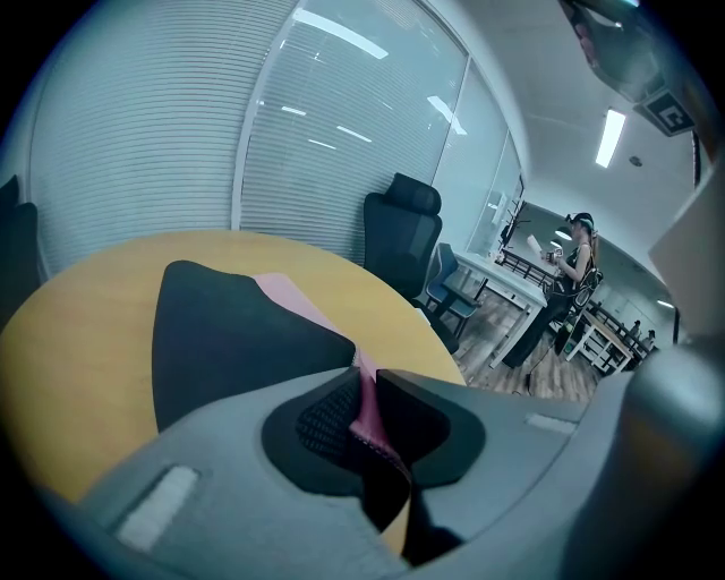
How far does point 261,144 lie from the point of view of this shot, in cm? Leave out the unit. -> 47.3
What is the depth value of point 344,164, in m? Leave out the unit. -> 0.705
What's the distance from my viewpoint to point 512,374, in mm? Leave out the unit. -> 1350
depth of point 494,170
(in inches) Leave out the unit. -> 57.1
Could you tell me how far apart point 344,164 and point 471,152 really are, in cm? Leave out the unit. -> 124.6
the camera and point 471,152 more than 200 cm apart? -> No.
